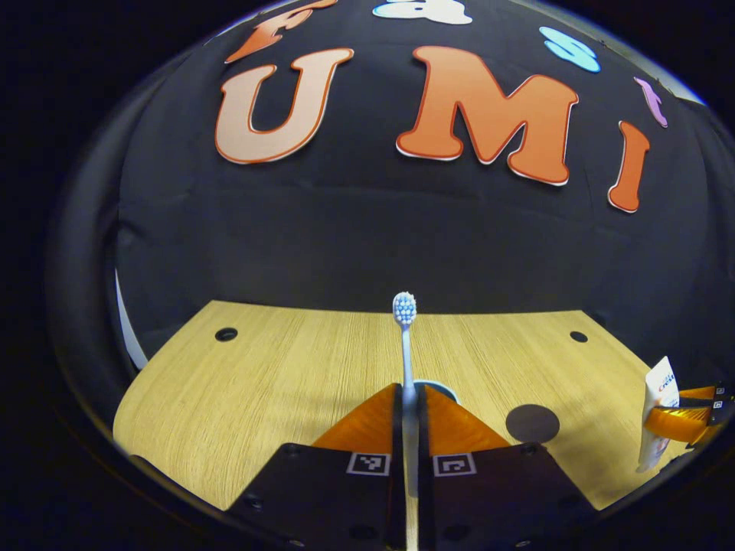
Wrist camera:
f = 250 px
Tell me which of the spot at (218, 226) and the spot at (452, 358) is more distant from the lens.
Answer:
The spot at (218, 226)
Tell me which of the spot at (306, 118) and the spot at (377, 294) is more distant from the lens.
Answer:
The spot at (377, 294)
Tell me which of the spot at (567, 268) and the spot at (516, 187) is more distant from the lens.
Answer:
The spot at (567, 268)
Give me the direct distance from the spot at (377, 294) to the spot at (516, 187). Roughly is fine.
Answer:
~41 centimeters
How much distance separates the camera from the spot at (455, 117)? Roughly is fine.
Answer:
~36 centimeters
